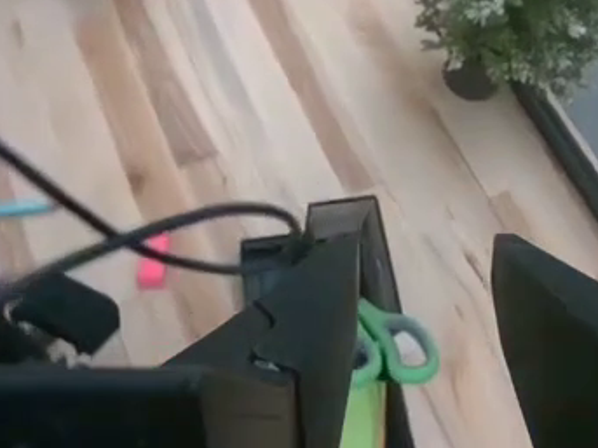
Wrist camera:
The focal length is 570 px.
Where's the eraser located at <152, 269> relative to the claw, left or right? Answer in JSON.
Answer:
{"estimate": "left"}
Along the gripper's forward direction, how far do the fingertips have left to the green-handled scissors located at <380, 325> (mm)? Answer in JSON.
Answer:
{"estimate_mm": 213}
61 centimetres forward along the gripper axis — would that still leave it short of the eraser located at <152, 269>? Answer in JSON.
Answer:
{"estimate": false}
